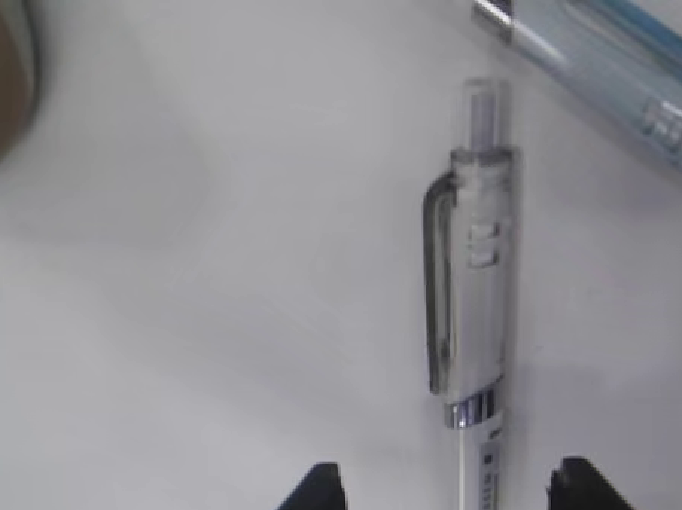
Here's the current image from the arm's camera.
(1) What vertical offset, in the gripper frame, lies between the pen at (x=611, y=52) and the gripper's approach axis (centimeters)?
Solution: up: 6.5
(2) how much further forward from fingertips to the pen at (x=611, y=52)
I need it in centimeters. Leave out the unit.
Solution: 2.0
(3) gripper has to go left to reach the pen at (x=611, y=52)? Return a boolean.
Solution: False
